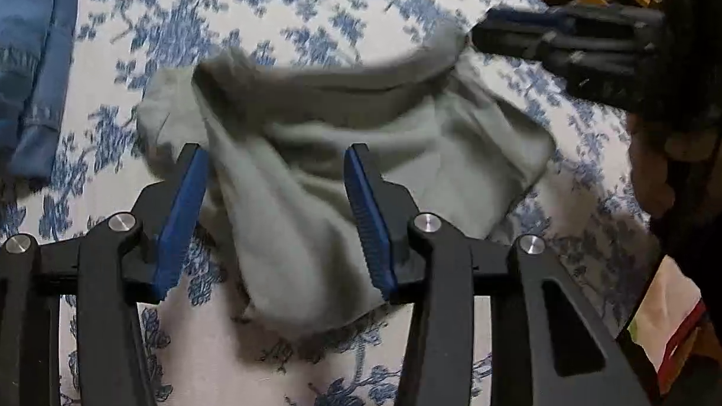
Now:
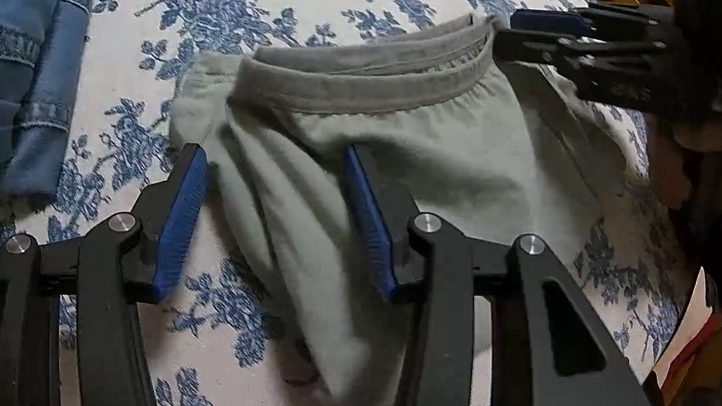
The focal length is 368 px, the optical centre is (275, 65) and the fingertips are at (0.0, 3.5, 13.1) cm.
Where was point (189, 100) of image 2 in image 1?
[150, 102]
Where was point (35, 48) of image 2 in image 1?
[34, 64]
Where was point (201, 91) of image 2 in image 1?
[159, 97]
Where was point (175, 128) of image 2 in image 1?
[141, 124]
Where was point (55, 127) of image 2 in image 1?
[49, 126]
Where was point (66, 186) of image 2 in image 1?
[58, 171]
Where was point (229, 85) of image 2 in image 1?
[180, 89]
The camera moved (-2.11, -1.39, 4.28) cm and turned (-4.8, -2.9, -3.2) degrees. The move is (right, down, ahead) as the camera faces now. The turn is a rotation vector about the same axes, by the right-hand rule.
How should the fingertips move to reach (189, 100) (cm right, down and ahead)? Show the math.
Same point in image 1: (150, 102)
Lens distortion: small
With the camera's turn undone = (150, 102) rotated by (4.8, 2.9, 3.2) degrees = (170, 64)
Disparity in y = 64 - 100 = -36 px
Pixels from centre = 64 - 65 = -1 px
Depth = (focal length * move down - pixels from centre * move ahead) / disparity = (368 * (-1.39) - (-1) * 4.28) / (-36) = (-511.52 - (-4.28)) / (-36) = -507.24 / (-36) = 14.1 cm
Right of the camera = (x - centre x) * depth / focal length = (189 - 275) * 14.1 / 368 = -3.3 cm
Down from the camera = (y - centre y) * depth / focal length = (100 - 65) * 14.1 / 368 = 1.3 cm
From the fingertips = (right, down, depth) - fingertips = (-3.3, 1.3, 14.1) - (0.0, 3.5, 13.1) = (-3.3, -2.2, 1.0) cm
Would the fingertips close on that exact spot? no
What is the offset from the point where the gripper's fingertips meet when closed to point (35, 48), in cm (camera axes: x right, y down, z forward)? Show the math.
Same point in image 1: (34, 64)
Lens distortion: significant, but it mostly cancels in the depth
With the camera's turn undone = (34, 64) rotated by (4.8, 2.9, 3.2) degrees = (60, 21)
Disparity in y = 21 - 48 = -27 px
Pixels from centre = 21 - 65 = -44 px
Depth = (focal length * move down - pixels from centre * move ahead) / disparity = (368 * (-1.39) - (-44) * 4.28) / (-27) = (-511.52 - (-188.32)) / (-27) = -323.2 / (-27) = 12.0 cm
Right of the camera: about -9.2 cm
Down from the camera: about -0.6 cm
From the fingertips = (right, down, depth) - fingertips = (-9.2, -0.6, 12.0) - (0.0, 3.5, 13.1) = (-9.2, -4.1, -1.1) cm
Would the fingertips close on that exact spot? no
